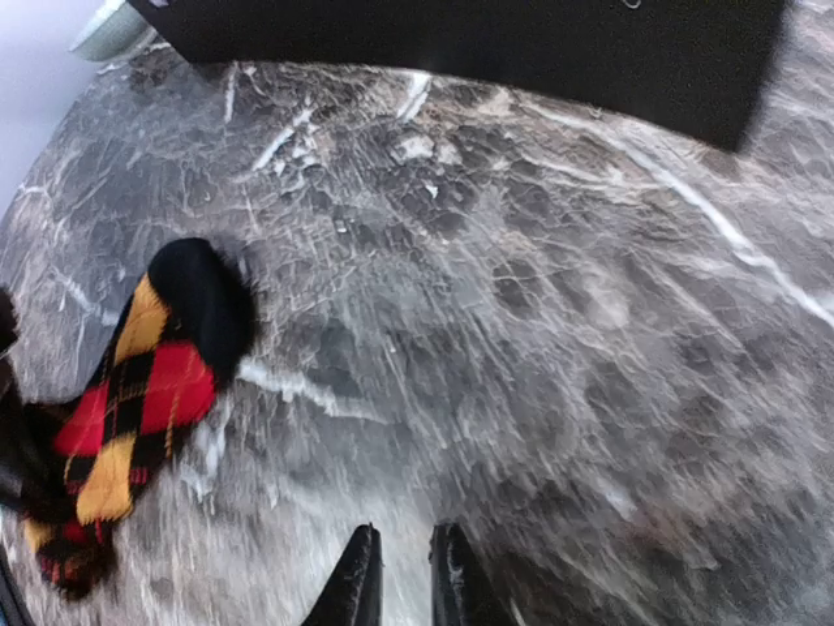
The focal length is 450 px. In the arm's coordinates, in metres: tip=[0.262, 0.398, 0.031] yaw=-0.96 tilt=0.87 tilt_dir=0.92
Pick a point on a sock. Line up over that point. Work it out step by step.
Sock: at (180, 339)
Going straight down, the gripper lands at: (434, 529)
Offset right in the picture: about -0.100 m
Offset up in the picture: about 0.063 m
Picture right, in the arm's axes = (cos(yaw), sin(yaw)) = (cos(-0.96), sin(-0.96)) = (0.574, -0.819)
Picture up, in the arm's axes = (-sin(yaw), cos(yaw)) = (0.819, 0.574)
Move = offset right * picture right + offset up * picture up = -0.100 * (0.574, -0.819) + 0.063 * (0.819, 0.574) = (-0.006, 0.118) m
New position = tip + move = (0.262, 0.398) + (-0.006, 0.118) = (0.256, 0.516) m
Distance to move = sqrt((-0.006)^2 + 0.118^2) = 0.118 m
Already lined up (within 0.02 m)? 0.118 >= 0.02, so no
